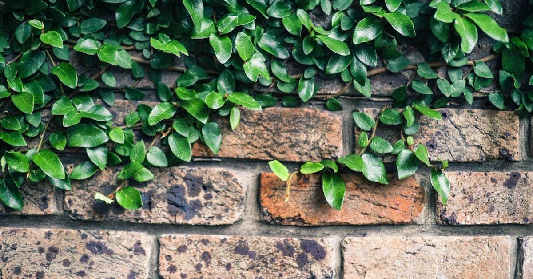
How distant is the weathered brick at (163, 196) from point (35, 117)?
=> approximately 18.3cm
In three-dimensional space, how far apart are point (464, 183) and the vine stem at (373, 130)?
=> approximately 13.6cm
Please estimate how far the cracked brick at (245, 257) lies from point (306, 202).
=> approximately 10.2cm
Say how far the green leaf at (85, 136) is from point (190, 123).
=> approximately 12.7cm
